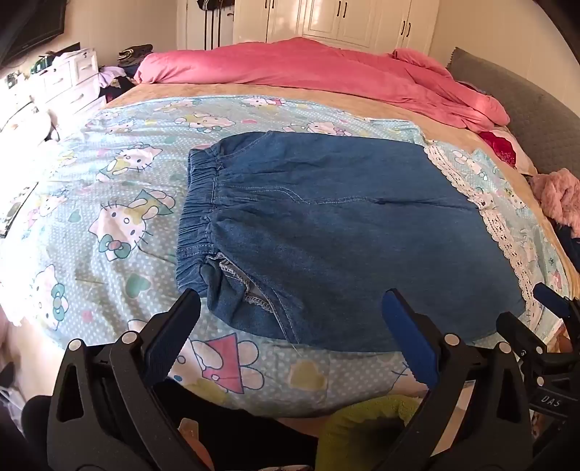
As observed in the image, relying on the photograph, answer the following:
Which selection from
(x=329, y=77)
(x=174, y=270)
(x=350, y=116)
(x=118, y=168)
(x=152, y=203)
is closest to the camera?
(x=174, y=270)

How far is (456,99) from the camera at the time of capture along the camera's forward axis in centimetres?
74.9

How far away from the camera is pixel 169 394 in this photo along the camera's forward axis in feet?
0.40

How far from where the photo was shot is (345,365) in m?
0.15

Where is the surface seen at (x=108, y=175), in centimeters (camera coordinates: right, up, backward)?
(-29.6, 9.1, -26.7)

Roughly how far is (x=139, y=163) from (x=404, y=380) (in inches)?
17.70

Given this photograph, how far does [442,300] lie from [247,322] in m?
0.19

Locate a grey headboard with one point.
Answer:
(526, 116)

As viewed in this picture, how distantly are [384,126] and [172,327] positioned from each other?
0.58 m

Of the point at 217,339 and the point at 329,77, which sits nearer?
the point at 217,339

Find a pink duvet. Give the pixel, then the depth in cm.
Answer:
(307, 68), 61.3 cm

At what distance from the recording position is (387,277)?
0.643 feet

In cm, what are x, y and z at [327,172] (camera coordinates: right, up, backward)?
(5.2, 8.2, -29.8)

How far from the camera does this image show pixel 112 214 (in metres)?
0.21

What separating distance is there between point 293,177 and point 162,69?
790mm

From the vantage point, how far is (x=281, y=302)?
15.4 centimetres

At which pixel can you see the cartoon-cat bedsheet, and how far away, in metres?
(109, 202), 0.222 metres

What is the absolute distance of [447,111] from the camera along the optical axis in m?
0.76

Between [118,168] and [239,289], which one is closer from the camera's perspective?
[239,289]

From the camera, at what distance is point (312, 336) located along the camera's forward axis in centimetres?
14.9
